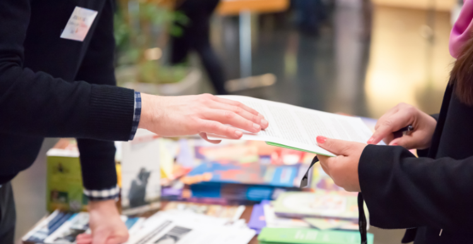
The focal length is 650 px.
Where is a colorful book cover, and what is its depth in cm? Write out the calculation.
Location: (243, 174)
Edges: (183, 177), (296, 175)
Apparent size = √((296 − 183)² + (177 − 175)²) = 113 px
Actual size ≈ 26.8 cm
Distance from the camera = focal length × actual size / apparent size = 650 × 26.8 / 113 = 154.2 cm
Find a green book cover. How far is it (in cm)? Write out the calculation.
Location: (316, 205)
Edges: (274, 203), (357, 207)
Apparent size = √((357 − 274)² + (207 − 203)²) = 83 px
Actual size ≈ 18.2 cm
Distance from the camera = focal length × actual size / apparent size = 650 × 18.2 / 83 = 142.5 cm
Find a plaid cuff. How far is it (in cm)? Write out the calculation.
Location: (136, 115)
Edges: (132, 139), (139, 92)
Apparent size = √((139 − 132)² + (139 − 92)²) = 48 px
Actual size ≈ 8.1 cm
Distance from the camera = focal length × actual size / apparent size = 650 × 8.1 / 48 = 109.7 cm
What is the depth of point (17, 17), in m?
1.09
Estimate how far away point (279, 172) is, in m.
1.56
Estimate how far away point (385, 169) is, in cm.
108.7
